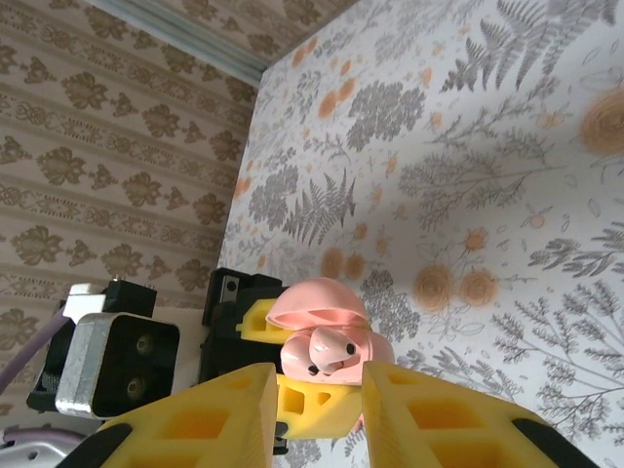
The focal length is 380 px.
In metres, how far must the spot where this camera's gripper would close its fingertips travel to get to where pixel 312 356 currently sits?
0.050

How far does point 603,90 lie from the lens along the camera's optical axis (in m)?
0.253

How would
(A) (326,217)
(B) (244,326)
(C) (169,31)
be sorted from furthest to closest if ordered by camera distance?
(C) (169,31)
(A) (326,217)
(B) (244,326)

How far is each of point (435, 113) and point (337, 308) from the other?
29.3 centimetres

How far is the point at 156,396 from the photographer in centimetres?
17.0

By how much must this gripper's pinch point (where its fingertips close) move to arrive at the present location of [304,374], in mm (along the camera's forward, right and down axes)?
(61, -5, 22)

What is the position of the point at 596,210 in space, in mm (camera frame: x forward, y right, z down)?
(239, 179, -15)

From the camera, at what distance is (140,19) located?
0.715 meters

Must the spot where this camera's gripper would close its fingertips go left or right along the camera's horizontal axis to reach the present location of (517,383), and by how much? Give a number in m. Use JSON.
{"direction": "right", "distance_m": 0.134}

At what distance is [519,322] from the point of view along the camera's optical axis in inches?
10.26

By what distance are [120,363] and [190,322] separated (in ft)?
0.187

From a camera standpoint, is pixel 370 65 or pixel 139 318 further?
pixel 370 65

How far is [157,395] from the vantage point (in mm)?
171

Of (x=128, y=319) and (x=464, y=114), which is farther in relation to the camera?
(x=464, y=114)

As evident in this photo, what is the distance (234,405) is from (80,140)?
751 millimetres

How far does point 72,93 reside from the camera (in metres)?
0.665

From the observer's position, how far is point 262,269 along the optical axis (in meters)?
0.583

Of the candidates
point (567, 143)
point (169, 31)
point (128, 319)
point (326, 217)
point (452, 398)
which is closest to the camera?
point (452, 398)

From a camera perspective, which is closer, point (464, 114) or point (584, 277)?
point (584, 277)

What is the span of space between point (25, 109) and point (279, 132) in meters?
0.423

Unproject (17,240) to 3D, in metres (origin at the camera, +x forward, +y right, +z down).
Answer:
(0.621, -0.492, 0.011)

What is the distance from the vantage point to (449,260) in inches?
12.55

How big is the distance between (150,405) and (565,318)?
10.00 inches

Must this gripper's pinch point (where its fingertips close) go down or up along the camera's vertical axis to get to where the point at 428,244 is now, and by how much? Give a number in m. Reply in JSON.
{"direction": "up", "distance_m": 0.026}

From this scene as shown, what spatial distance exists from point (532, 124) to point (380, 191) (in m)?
0.159

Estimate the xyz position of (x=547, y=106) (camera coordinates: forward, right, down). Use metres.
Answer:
(0.281, 0.174, -0.095)

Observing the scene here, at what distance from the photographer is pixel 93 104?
68.3cm
